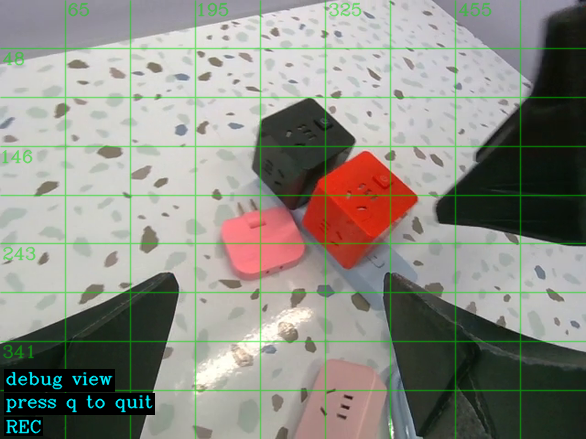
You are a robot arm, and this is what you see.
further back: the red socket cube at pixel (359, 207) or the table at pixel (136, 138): The table
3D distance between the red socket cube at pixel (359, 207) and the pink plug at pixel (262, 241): 4 in
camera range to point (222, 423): 10 in
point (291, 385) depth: 11 in
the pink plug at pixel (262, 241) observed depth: 12 in
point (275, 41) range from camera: 19 in
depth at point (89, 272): 11 in
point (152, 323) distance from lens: 5 in
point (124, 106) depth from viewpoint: 14 in
